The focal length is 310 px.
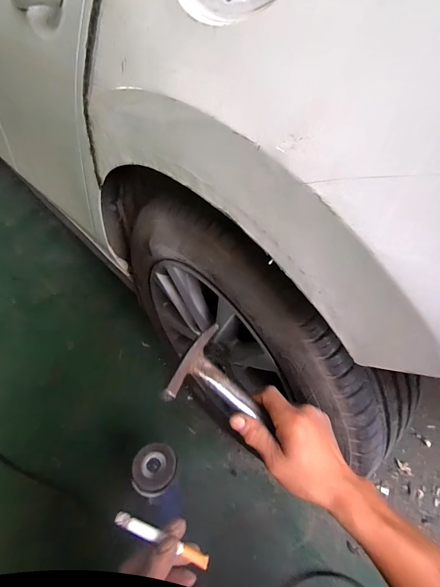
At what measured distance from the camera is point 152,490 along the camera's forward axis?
26.55 inches

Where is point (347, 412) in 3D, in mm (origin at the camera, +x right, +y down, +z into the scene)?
(155, 145, 381)

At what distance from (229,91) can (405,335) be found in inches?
8.80

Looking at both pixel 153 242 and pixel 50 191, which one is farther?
pixel 50 191

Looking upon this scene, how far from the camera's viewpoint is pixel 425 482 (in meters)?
0.720

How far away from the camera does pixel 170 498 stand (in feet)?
2.443

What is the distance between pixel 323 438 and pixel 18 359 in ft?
3.405

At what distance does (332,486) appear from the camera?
0.983 ft

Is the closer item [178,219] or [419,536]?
[419,536]

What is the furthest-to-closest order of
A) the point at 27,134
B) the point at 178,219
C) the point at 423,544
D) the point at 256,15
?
the point at 27,134 → the point at 178,219 → the point at 423,544 → the point at 256,15

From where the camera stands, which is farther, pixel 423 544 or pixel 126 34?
pixel 126 34

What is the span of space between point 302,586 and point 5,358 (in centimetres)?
101.1

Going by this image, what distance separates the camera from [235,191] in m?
0.277

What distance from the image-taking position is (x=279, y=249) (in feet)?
0.893

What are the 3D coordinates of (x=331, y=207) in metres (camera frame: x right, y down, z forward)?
(0.076, -0.058, 0.214)

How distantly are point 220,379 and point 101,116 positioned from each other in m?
0.363

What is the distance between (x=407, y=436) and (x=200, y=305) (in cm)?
63.9

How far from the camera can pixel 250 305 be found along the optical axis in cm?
39.6

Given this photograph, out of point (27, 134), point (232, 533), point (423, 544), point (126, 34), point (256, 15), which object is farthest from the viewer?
point (27, 134)

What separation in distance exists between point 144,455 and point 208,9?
0.775 meters

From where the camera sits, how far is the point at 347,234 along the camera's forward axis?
8.53 inches

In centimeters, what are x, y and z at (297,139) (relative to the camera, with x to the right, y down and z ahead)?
(5.3, -10.5, 21.4)

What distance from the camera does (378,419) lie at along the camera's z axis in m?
0.395
